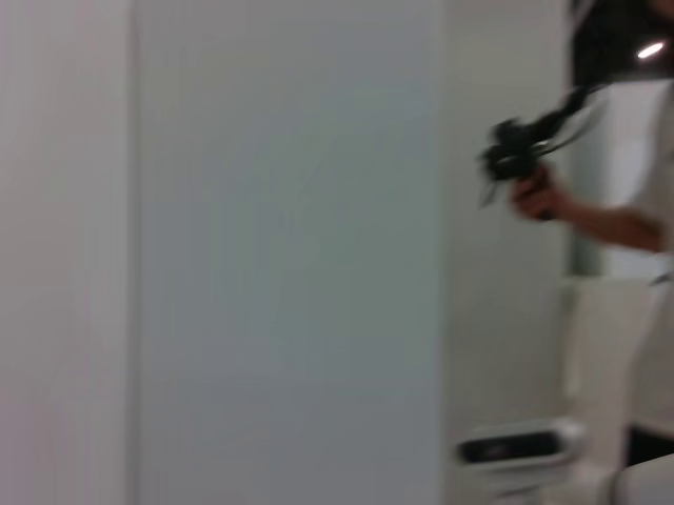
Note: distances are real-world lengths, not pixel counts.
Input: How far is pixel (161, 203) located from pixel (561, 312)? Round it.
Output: 1.3 meters
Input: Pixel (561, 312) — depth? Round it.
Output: 1.7 meters
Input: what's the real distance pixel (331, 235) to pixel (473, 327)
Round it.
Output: 1.1 meters
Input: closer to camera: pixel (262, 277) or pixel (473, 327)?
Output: pixel (262, 277)
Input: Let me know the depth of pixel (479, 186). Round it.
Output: 1.8 meters
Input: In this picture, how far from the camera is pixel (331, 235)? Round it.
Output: 0.8 meters
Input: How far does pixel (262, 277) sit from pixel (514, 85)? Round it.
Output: 1.2 meters
